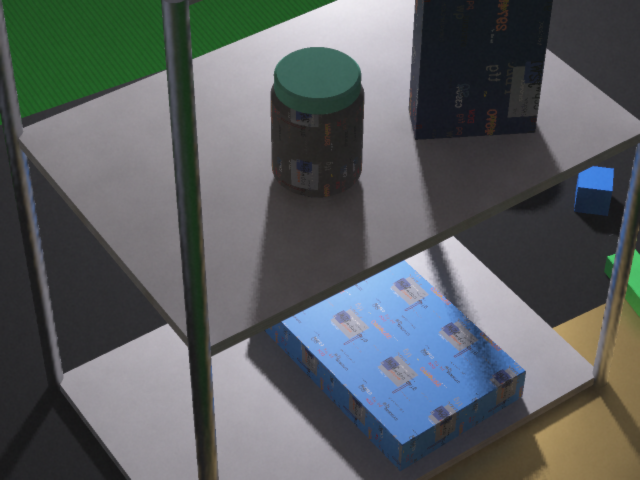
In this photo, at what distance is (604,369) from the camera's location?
1417 mm

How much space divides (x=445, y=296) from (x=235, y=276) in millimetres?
430

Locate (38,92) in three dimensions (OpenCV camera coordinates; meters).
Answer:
(-0.517, -0.271, 2.891)

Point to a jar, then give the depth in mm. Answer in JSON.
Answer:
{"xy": [317, 122], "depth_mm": 1112}

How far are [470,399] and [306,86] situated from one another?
1.244 feet

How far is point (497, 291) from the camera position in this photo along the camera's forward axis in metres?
1.506

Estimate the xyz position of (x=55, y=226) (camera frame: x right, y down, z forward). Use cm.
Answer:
(-26.6, -1.4, 158.3)

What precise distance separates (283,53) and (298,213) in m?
0.191

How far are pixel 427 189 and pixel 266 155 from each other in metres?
0.127

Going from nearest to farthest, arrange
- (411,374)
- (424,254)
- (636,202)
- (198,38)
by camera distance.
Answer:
(636,202)
(411,374)
(424,254)
(198,38)

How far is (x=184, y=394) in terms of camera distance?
1412 mm

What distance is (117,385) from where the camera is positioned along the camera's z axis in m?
1.419

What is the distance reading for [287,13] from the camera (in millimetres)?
3070

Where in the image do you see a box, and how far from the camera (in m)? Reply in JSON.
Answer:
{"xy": [401, 363], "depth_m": 1.391}

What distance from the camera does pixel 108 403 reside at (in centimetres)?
140.4

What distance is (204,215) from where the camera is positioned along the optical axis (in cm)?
115.5

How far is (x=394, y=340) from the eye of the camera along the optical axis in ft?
4.629

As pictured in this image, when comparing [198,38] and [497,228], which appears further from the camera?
[198,38]

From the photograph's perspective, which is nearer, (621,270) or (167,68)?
(167,68)
